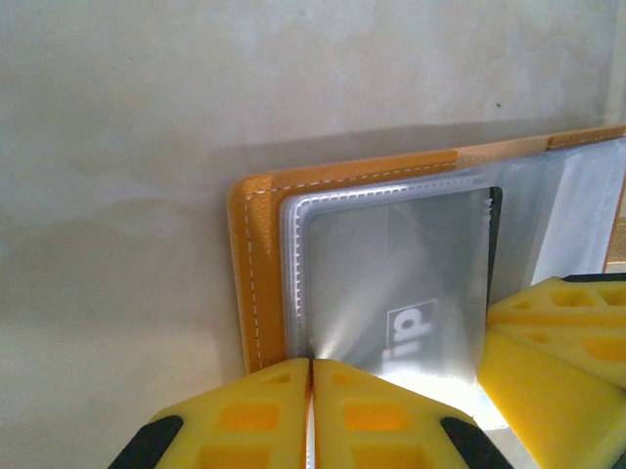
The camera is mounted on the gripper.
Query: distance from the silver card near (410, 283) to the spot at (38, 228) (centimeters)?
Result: 7.9
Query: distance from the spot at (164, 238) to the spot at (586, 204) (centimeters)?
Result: 13.9
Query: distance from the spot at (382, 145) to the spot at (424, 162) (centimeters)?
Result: 1.2
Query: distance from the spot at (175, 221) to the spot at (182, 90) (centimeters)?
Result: 2.5
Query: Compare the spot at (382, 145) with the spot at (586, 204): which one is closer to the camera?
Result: spot at (382, 145)
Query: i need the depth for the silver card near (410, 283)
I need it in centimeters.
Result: 9.7
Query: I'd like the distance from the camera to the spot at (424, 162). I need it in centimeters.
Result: 9.2
